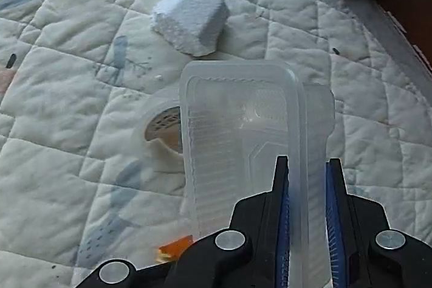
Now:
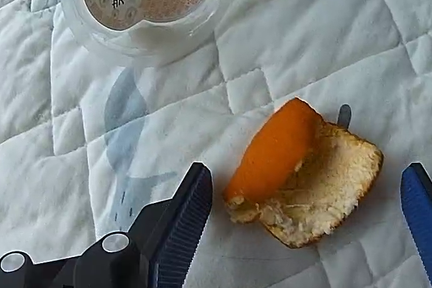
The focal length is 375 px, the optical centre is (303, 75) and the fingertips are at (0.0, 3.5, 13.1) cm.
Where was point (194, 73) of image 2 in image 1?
[171, 184]
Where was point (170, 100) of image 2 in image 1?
[153, 190]
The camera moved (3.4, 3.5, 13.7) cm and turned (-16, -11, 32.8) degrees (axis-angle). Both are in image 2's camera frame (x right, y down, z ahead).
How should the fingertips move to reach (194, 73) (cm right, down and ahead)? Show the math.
Same point in image 1: (171, 184)
Lens distortion: noticeable, but triangulation still works here
With the camera's turn undone = (171, 184) rotated by (16, 11, -32.8) degrees = (294, 109)
Parallax in x = 294 − 194 = 100 px
Pixels from centre = 294 − 303 = -9 px
Depth = (focal length × move right − pixels from centre × move ahead) / parallax = (375 × 3.4 − (-9) × 13.7) / 100 = (1275 − (-123.3)) / 100 = 1398.3 / 100 = 14.0 cm
Right of the camera = (x − centre x) × depth / focal length = (194 − 303) × 14.0 / 375 = -4.1 cm
Down from the camera = (y − centre y) × depth / focal length = (73 − 75) × 14.0 / 375 = -0.1 cm
Offset = (right, down, depth) − fingertips = (-4.1, -0.1, 14.0) − (0.0, 3.5, 13.1) = (-4.1, -3.6, 0.9) cm
Between the fingers? no
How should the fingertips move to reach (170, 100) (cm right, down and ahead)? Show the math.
Same point in image 1: (153, 190)
Lens distortion: noticeable, but triangulation still works here
With the camera's turn undone = (153, 190) rotated by (16, 11, -32.8) degrees = (283, 121)
Parallax in x = 283 − 170 = 113 px
Pixels from centre = 283 − 303 = -20 px
Depth = (focal length × move right − pixels from centre × move ahead) / parallax = (375 × 3.4 − (-20) × 13.7) / 113 = (1275 − (-274)) / 113 = 1549 / 113 = 13.7 cm
Right of the camera ≈ -5.1 cm
Down from the camera ≈ 1.0 cm
Offset = (right, down, depth) − fingertips = (-5.1, 1.0, 13.7) − (0.0, 3.5, 13.1) = (-5.1, -2.5, 0.6) cm
Between the fingers? no
